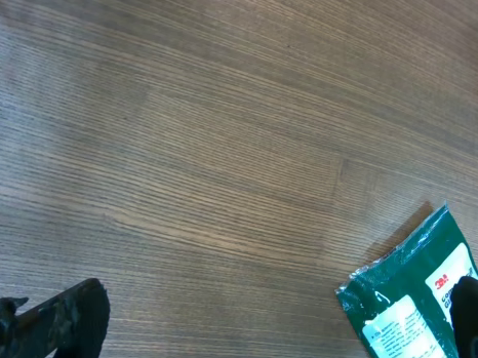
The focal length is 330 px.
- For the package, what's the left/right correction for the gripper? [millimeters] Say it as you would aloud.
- right ninety-seven millimetres
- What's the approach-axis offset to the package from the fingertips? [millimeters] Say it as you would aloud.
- one hundred forty-four millimetres
